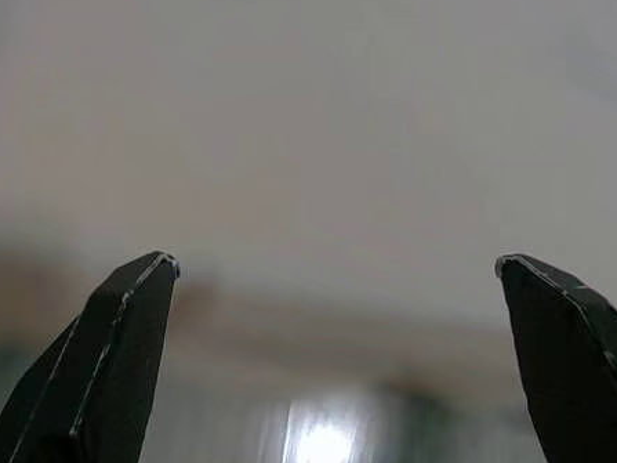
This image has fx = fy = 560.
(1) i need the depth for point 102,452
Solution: 2.9 in
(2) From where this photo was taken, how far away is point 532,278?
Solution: 3.9 in
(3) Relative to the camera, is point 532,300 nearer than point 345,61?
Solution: yes
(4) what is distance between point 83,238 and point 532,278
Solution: 9.2 in
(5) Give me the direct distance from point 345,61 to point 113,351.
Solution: 10.7 in
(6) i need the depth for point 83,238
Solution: 11.0 in
